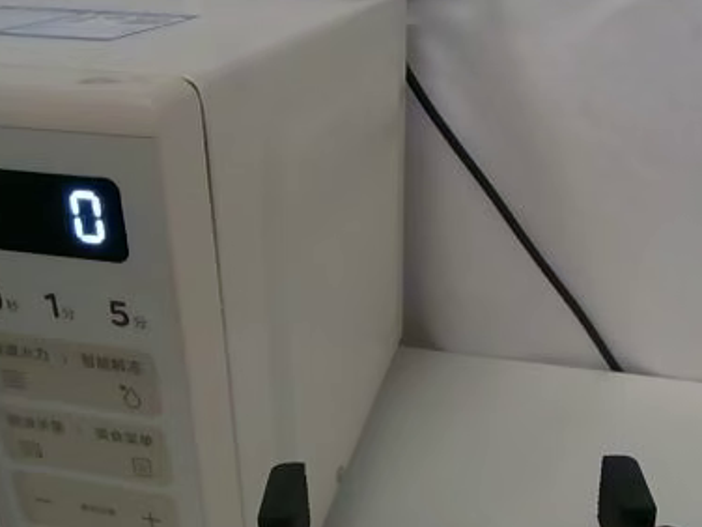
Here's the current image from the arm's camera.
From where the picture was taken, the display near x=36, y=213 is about 8.1 inches away.
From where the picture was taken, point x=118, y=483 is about 9.5 inches away.
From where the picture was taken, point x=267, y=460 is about 11.0 inches away.
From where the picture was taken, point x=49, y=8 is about 12.5 inches away.
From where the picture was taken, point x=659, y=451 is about 17.1 inches away.
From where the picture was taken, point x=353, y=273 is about 14.7 inches away.
